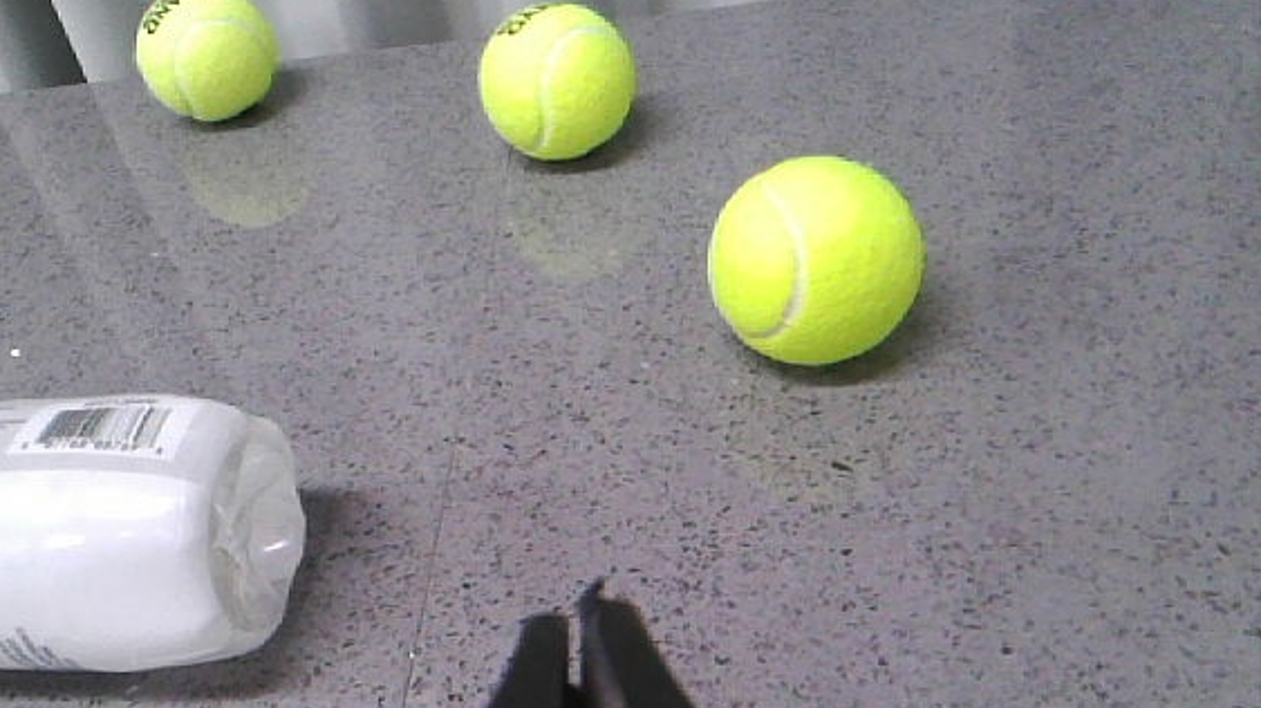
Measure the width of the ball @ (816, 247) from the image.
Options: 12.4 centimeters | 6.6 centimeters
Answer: 6.6 centimeters
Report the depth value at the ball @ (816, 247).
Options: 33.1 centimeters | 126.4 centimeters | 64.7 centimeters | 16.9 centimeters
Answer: 33.1 centimeters
